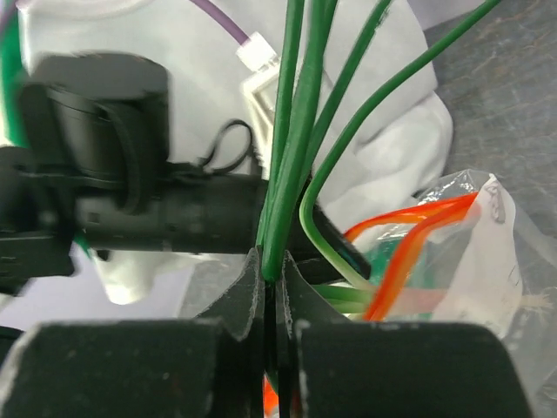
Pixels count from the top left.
From the lens, the spot at pixel column 101, row 29 is about 28 cm away.
The camera sees the spot at pixel column 359, row 164 at a depth of 47 cm.
The spot at pixel column 181, row 347 sits 3 cm from the camera.
Between the spot at pixel column 489, row 96 and the spot at pixel column 310, row 303, the one lying at greater depth is the spot at pixel column 489, row 96.
The 3D distance between the spot at pixel column 202, row 116 and the spot at pixel column 310, row 303 comes to 30 cm.
In terms of distance to the camera, between the spot at pixel column 57, row 147 and the spot at pixel column 202, row 116 the larger belongs to the spot at pixel column 202, row 116.
